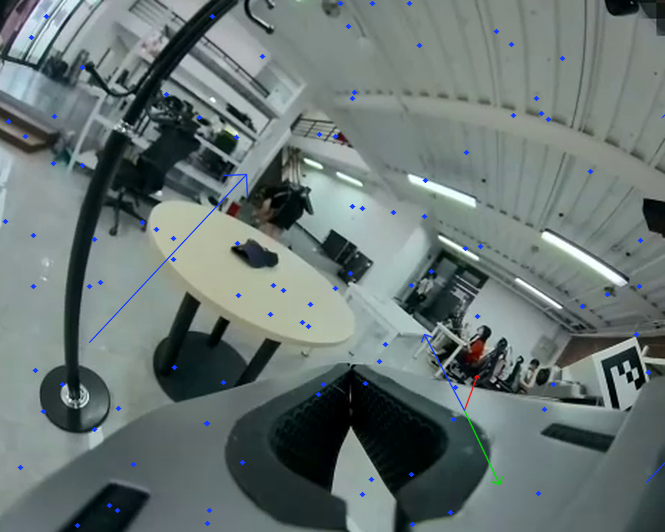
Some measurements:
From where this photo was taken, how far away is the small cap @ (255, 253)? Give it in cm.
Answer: 82 centimeters
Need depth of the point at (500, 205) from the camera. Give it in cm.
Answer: 279 centimeters
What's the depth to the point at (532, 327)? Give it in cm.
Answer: 439 centimeters
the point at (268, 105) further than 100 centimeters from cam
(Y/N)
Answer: Y
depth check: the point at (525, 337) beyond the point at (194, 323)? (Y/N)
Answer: Y
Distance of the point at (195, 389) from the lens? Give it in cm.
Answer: 92 centimeters
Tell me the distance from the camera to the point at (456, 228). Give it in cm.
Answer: 504 centimeters
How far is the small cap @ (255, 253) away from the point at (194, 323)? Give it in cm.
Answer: 91 centimeters
